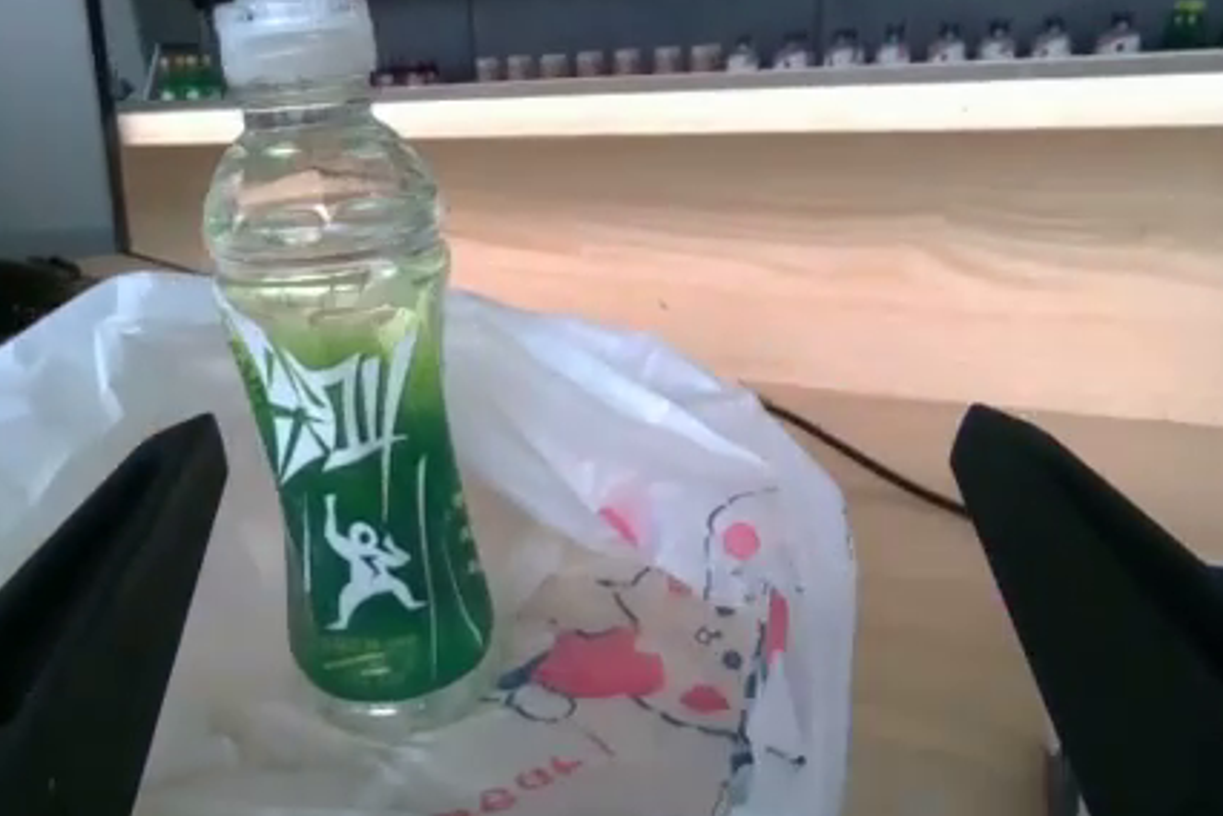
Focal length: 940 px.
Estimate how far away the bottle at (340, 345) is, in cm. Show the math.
True size ≈ 4.6 cm
Endpoints: (241, 366), (440, 325)
Size in the image = sqrt((440 - 241)^2 + (366 - 325)^2) = 203 px
Distance from the camera = focal length * true size / size in the image = 940 * 4.6 / 203 = 21.3 cm
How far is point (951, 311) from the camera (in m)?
0.535
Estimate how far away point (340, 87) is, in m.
0.195
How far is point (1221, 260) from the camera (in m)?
0.468
